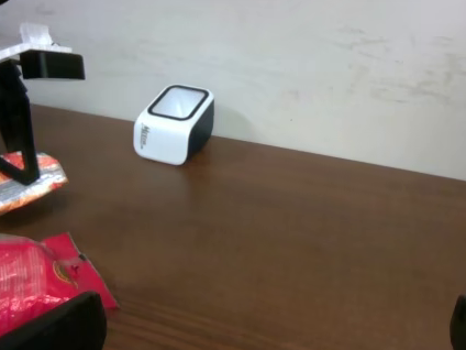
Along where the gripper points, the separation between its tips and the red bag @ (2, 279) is 13.5 cm.
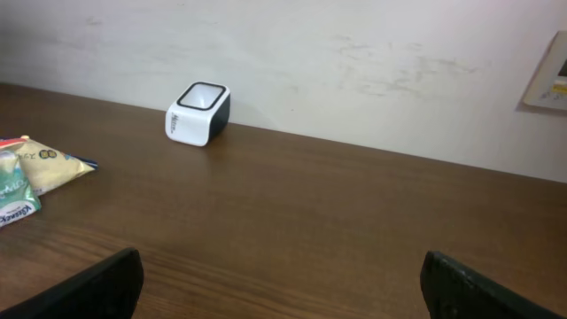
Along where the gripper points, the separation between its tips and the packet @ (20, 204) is 20.1 cm.
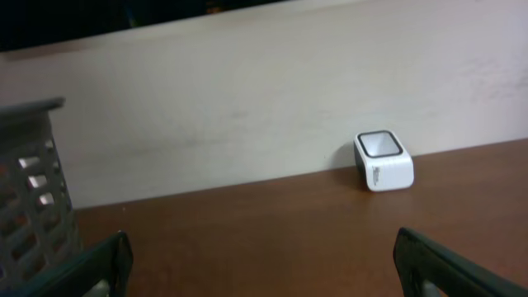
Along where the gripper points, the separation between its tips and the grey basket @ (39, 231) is 11.2 cm.
